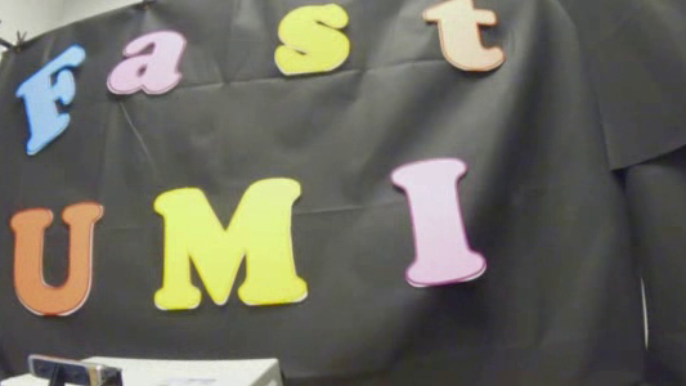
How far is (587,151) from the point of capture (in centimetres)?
80.9

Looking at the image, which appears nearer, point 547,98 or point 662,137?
point 662,137

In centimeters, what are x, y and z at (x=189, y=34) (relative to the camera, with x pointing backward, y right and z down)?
(-103.1, -44.7, -51.4)

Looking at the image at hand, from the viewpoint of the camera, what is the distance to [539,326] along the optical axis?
2.366 feet

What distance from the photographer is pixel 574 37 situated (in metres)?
0.912

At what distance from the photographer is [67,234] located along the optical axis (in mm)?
863

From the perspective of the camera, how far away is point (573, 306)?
71.6 cm

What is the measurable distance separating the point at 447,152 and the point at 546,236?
294mm

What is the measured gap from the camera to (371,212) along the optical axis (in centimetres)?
84.2

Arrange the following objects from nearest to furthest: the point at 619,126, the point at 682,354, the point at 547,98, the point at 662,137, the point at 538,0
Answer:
the point at 682,354, the point at 662,137, the point at 619,126, the point at 547,98, the point at 538,0

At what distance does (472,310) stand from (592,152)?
493mm

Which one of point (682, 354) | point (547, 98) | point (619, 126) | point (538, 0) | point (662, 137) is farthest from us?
point (538, 0)

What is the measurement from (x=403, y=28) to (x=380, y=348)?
0.871 meters

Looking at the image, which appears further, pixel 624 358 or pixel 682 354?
pixel 624 358

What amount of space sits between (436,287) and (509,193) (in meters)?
0.274

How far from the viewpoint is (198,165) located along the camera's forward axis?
2.985ft

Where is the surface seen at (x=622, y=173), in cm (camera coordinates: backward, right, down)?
(-77.2, 61.9, -7.2)

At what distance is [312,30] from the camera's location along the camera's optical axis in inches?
39.57

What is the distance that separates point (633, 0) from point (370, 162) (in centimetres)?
76.7

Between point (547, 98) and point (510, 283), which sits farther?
point (547, 98)

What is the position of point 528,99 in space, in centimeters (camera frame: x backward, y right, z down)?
(-86.6, 41.7, -25.9)

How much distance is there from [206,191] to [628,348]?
39.98 inches

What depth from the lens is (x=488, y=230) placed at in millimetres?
792
